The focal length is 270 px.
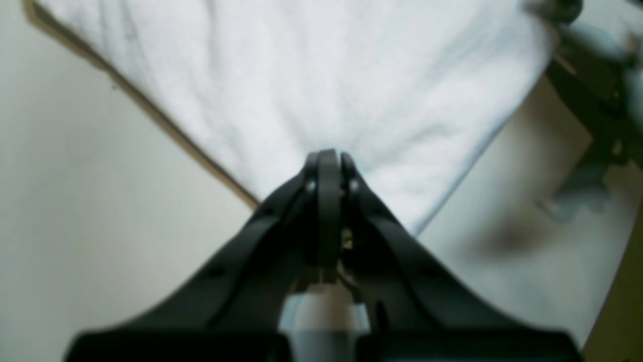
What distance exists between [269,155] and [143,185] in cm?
5.8

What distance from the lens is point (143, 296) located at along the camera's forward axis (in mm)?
117

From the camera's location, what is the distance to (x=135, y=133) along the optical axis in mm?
128

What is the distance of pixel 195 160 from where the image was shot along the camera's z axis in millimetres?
129

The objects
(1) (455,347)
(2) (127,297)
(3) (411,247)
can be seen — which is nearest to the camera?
(1) (455,347)

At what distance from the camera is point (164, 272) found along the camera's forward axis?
11.9cm

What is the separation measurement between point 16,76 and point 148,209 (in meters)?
0.094

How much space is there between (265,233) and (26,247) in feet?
0.407

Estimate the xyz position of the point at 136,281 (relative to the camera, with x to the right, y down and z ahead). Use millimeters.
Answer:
(-83, 43, 118)

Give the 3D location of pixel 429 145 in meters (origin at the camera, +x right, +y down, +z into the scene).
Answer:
(0.052, -0.019, 0.138)

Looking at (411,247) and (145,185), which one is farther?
(145,185)

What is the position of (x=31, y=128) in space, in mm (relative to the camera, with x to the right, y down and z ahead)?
(-137, -26, 124)

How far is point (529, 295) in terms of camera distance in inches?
5.30

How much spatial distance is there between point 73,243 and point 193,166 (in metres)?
0.061

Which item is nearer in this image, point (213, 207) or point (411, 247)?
point (411, 247)

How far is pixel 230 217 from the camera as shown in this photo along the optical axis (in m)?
0.124

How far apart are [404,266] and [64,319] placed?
0.479ft

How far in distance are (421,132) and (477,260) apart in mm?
70

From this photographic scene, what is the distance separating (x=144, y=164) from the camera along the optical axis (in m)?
0.126

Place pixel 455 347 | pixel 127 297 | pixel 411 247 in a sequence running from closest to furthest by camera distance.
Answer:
pixel 455 347 < pixel 411 247 < pixel 127 297

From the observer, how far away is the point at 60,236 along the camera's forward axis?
0.392 feet

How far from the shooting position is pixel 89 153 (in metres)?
0.125
